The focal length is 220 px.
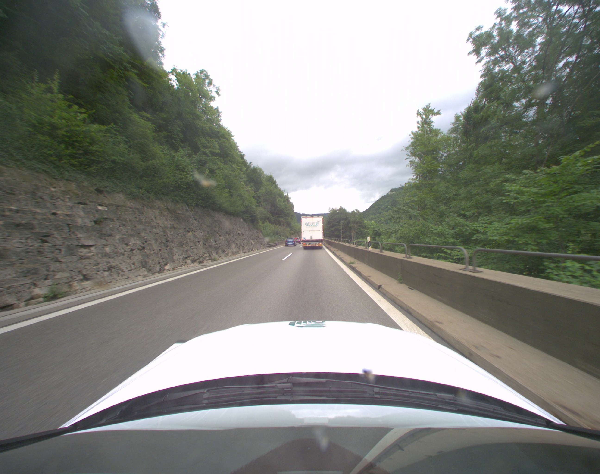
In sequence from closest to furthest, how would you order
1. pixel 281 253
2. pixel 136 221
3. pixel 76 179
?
pixel 76 179
pixel 136 221
pixel 281 253

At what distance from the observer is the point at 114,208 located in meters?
8.78

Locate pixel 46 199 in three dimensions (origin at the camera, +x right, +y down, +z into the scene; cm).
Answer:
(-750, -105, 654)

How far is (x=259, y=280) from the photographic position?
315 inches

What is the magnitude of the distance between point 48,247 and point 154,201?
5723 mm

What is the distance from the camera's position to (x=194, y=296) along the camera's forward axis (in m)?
5.95

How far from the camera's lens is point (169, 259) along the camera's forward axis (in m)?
10.8

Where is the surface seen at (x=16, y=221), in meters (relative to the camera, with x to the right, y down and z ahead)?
(-7.26, -0.34, 5.67)

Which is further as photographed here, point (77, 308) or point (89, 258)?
point (89, 258)

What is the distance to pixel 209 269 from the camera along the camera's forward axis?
11072 millimetres

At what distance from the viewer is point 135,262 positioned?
8780 millimetres

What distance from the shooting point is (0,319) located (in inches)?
174

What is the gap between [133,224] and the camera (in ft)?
31.1

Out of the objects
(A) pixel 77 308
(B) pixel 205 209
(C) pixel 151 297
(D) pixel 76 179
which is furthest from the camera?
(B) pixel 205 209

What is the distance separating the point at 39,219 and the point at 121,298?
3.25 m

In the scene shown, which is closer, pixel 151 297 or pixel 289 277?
pixel 151 297

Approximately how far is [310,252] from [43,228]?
18.1m

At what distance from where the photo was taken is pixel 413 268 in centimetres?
564

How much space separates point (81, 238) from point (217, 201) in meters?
11.6

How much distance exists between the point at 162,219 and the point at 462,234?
55.7 feet

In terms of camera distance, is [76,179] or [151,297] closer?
[151,297]

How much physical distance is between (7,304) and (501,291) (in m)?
9.43

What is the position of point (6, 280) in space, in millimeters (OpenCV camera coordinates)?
(-6716, 1006, 5060)
